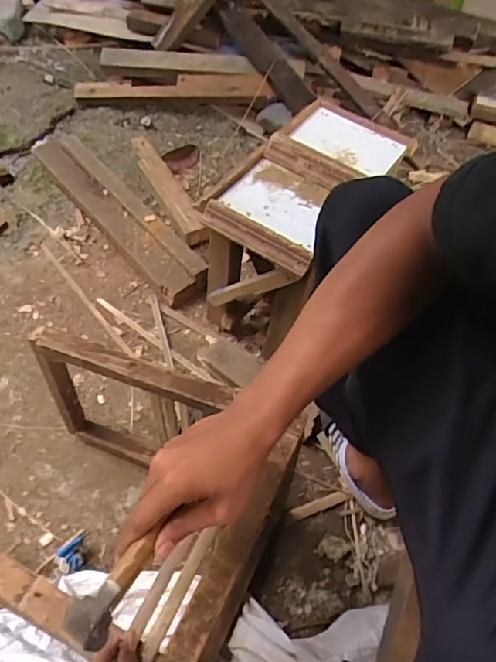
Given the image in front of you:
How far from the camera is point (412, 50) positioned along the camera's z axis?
4.725 feet

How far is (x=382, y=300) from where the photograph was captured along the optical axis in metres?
0.431

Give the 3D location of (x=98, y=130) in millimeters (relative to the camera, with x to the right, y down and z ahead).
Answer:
(-381, -510, 1327)

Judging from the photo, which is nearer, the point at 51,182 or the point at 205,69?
the point at 51,182

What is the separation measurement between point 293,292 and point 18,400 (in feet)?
1.687

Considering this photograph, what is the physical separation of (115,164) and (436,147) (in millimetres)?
864

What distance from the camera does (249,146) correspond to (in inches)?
54.00

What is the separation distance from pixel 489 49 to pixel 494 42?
21 mm

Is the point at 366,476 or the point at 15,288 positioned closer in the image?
the point at 366,476

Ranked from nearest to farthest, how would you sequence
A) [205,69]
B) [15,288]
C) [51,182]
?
[15,288], [51,182], [205,69]

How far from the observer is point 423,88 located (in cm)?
152.0

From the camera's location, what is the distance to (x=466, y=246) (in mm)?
382

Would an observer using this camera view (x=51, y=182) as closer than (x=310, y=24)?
Yes

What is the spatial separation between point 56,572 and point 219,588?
0.362 meters

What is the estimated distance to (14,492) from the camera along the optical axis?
0.821 metres

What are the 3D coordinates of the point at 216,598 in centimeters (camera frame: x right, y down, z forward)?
(-2.9, 24.6, 48.1)

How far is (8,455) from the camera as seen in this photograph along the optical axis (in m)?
0.854

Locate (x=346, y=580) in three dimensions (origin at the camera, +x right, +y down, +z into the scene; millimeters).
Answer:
(148, 373, 781)

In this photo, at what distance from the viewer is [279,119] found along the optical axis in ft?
4.733

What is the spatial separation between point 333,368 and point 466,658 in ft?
0.802

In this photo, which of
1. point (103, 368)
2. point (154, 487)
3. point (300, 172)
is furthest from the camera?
point (300, 172)

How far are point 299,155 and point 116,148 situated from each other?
2.096 ft

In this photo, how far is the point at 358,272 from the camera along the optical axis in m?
0.439
